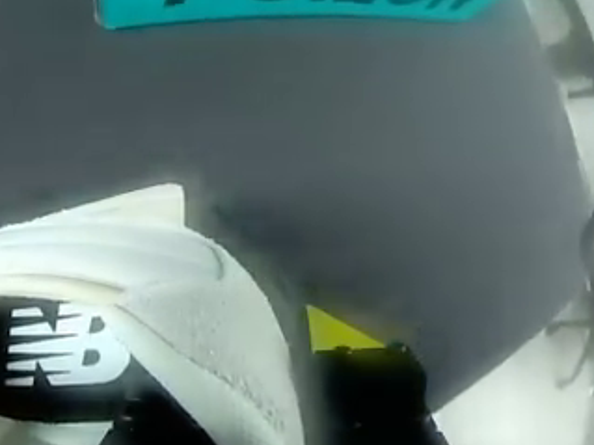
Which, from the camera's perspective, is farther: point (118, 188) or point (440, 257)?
point (440, 257)

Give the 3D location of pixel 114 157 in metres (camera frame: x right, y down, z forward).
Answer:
(-0.126, -0.042, 0.249)

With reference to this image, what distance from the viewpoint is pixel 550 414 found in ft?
5.235

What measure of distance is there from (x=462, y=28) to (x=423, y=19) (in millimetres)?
70

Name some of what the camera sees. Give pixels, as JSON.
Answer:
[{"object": "heel collar", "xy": [241, 347]}]

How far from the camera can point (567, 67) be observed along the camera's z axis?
1.888 m

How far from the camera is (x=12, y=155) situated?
8.58 inches

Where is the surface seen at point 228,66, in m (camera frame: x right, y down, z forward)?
(-0.054, -0.121, 0.285)

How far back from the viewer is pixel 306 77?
0.311 m

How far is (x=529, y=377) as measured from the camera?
4.966 ft

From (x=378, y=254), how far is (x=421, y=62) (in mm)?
202

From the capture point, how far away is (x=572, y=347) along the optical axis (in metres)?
1.673

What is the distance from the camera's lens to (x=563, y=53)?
6.232ft

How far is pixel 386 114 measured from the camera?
0.340 m

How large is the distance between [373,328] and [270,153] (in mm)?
167

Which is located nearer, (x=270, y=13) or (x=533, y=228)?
(x=270, y=13)

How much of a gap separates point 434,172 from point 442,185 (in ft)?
0.049

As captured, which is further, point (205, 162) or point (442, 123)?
point (442, 123)
